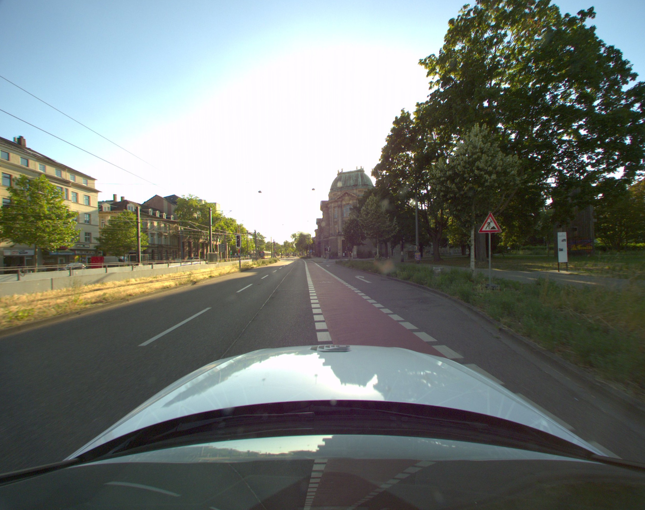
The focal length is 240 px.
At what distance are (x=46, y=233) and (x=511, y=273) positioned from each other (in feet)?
156

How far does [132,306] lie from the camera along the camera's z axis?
719cm

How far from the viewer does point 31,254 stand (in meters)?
35.0

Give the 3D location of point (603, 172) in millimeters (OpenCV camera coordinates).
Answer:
(16353, -4737, 14281)

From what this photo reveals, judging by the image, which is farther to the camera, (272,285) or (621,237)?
(621,237)

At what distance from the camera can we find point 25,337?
177 inches

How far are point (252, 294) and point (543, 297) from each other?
8927mm

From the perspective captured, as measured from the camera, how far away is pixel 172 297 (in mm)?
8703

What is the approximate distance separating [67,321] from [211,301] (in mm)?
3202

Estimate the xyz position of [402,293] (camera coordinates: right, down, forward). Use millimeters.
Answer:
(2867, 1522, 9193)

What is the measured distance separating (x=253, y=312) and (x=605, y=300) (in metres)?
7.42

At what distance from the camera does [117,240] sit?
46172 mm

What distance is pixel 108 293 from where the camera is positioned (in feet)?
28.3

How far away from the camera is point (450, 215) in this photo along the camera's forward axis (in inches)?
431

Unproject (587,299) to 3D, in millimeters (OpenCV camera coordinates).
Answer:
(5262, 926, 4884)

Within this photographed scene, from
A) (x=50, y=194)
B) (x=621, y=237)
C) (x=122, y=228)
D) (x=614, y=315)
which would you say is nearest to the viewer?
(x=614, y=315)

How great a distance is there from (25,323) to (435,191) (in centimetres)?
1381

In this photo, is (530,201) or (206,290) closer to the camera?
(206,290)

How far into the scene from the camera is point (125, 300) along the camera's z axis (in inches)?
310

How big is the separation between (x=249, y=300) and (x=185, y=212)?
2990 inches

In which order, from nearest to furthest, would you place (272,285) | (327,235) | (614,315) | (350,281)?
1. (614,315)
2. (272,285)
3. (350,281)
4. (327,235)

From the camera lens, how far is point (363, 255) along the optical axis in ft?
219

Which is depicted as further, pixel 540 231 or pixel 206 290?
pixel 540 231
